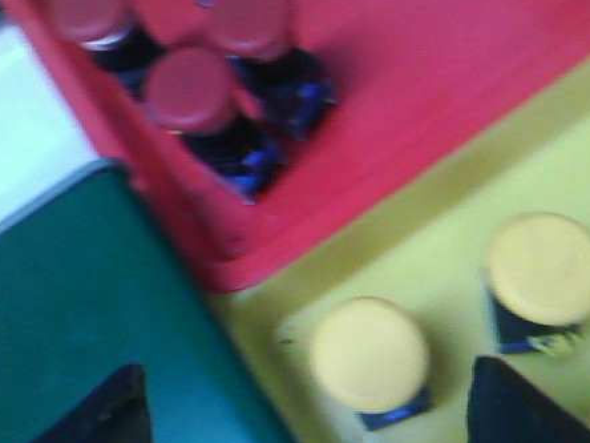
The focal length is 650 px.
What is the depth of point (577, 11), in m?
0.324
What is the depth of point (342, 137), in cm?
32.6
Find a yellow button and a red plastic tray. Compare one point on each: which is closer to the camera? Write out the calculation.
Yellow button: pixel (367, 346), depth ≈ 21.5 cm
Red plastic tray: pixel (437, 27), depth ≈ 33.6 cm
Depths: 21.5 < 33.6
Closer: yellow button
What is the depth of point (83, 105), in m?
0.323
